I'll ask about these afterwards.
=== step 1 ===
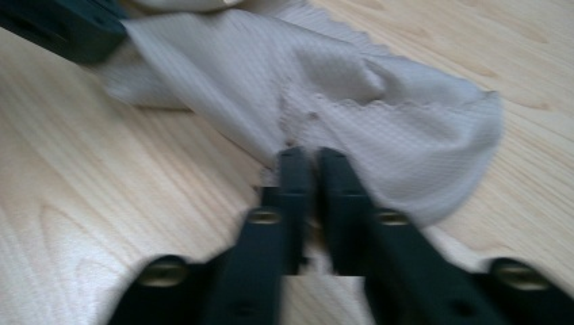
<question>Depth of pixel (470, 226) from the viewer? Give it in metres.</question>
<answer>0.131</answer>
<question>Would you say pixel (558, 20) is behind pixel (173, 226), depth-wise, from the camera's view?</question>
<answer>yes</answer>
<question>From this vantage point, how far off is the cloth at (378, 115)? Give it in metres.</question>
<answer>0.125</answer>
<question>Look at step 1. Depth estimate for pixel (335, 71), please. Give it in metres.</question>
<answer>0.127</answer>
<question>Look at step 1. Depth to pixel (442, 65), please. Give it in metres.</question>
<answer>0.180</answer>
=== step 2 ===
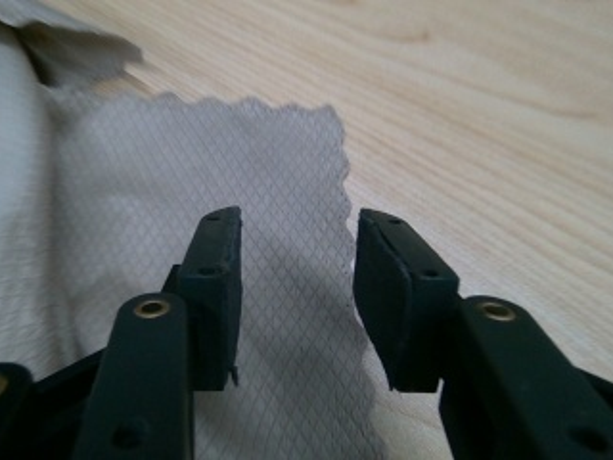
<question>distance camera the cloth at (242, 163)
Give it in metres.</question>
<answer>0.133</answer>
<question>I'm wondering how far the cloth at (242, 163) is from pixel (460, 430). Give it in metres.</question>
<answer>0.095</answer>
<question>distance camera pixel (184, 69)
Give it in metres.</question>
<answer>0.146</answer>
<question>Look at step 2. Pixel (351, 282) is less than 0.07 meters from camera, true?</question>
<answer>no</answer>
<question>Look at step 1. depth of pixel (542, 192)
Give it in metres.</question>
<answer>0.142</answer>
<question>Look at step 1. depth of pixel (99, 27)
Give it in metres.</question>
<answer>0.101</answer>
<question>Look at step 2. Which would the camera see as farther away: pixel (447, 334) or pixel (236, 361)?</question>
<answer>pixel (236, 361)</answer>
